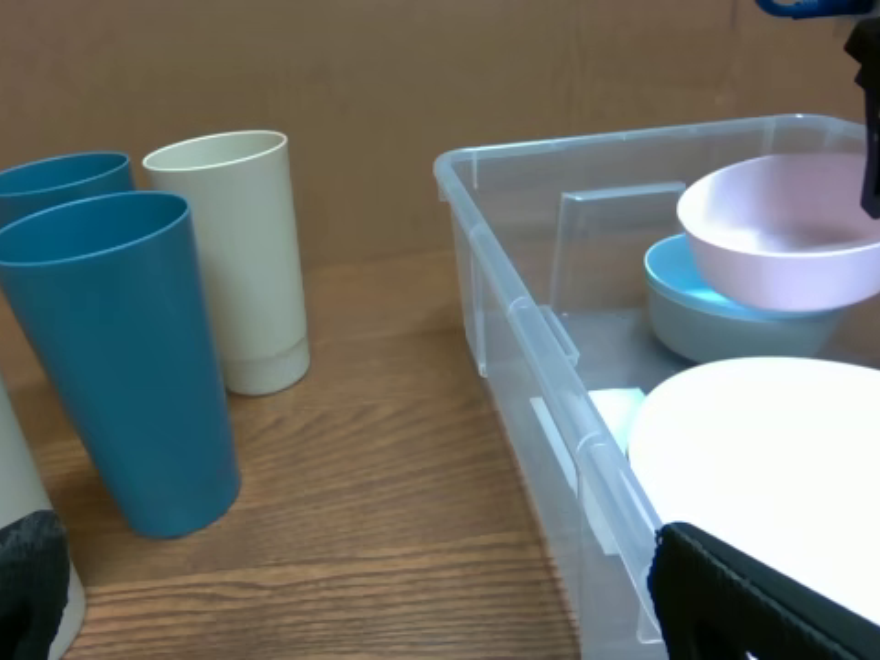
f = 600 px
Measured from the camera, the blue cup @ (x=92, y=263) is 23 cm away.
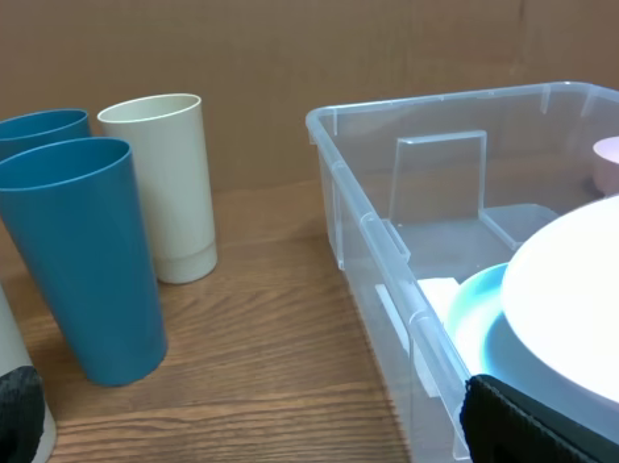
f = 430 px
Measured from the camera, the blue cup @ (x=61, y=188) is 23 cm away.
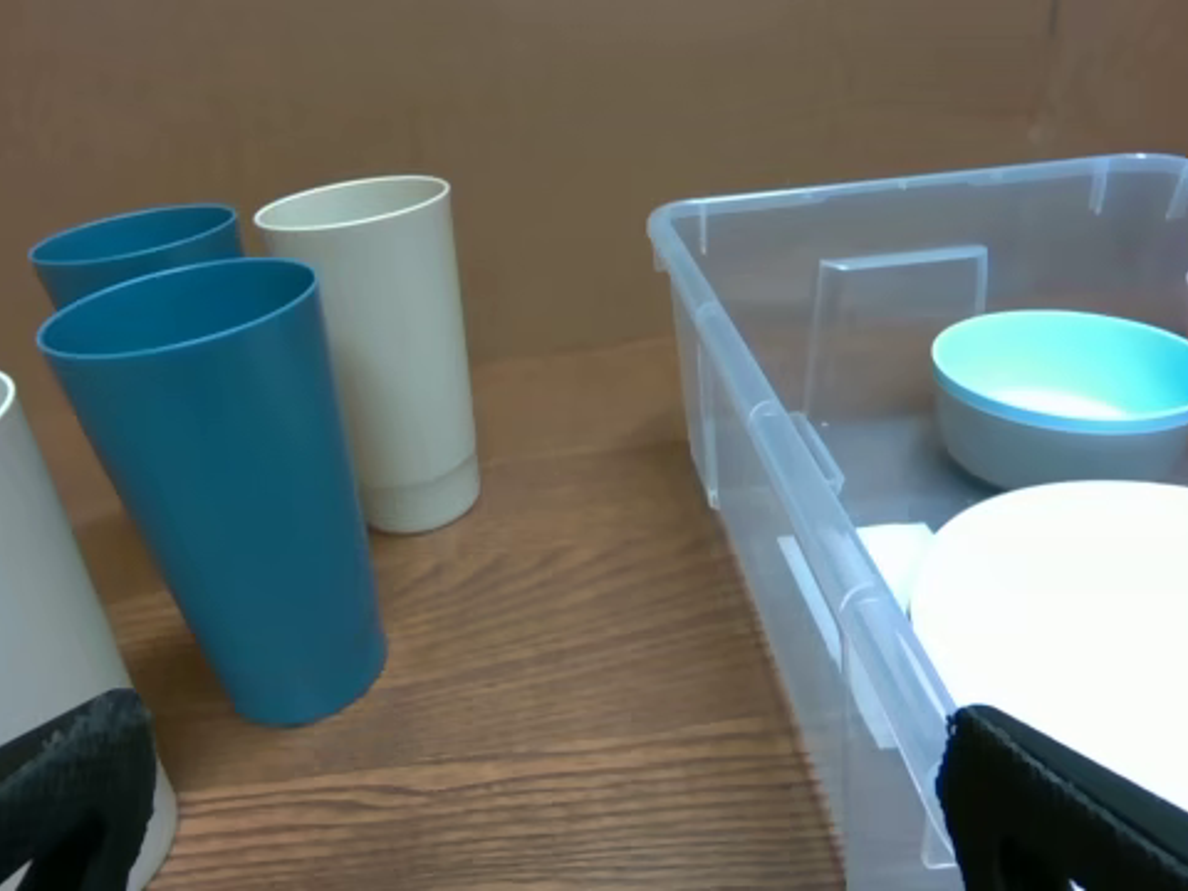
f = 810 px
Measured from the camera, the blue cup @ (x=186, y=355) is 23 cm away.
